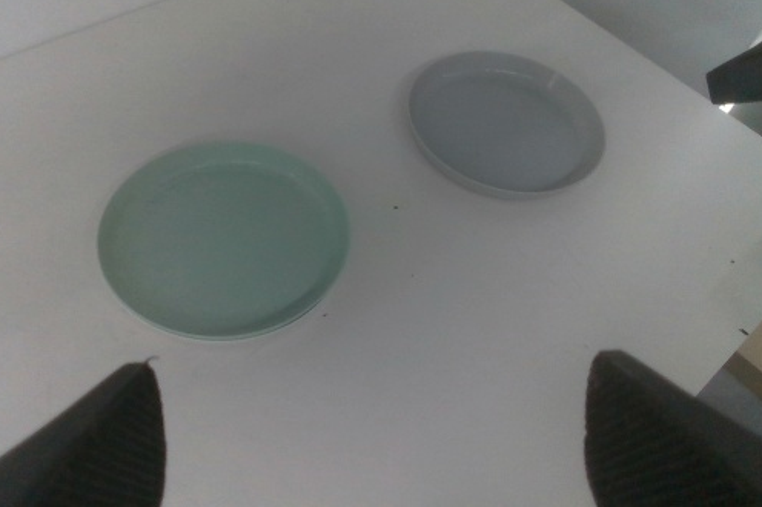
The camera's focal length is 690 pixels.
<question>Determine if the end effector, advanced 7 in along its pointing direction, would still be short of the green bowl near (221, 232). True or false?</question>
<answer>True</answer>
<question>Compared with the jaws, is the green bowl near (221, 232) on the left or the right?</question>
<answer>Left, no doubt.</answer>
